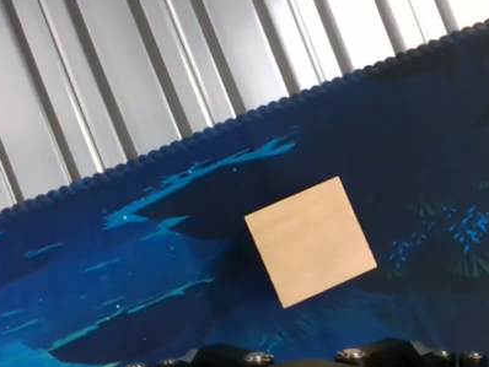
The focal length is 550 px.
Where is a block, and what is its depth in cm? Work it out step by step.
Position in the image: (299, 227)
Edge pixels: (264, 262), (358, 222)
Apparent size = √((358 - 264)² + (262 - 222)²) = 102 px
Physical size ≈ 5.8 cm
Depth = focal length × physical size / apparent size = 550 × 5.8 / 102 = 31.3 cm
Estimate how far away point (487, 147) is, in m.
0.401
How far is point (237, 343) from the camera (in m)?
0.386
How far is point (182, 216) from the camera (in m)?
0.387
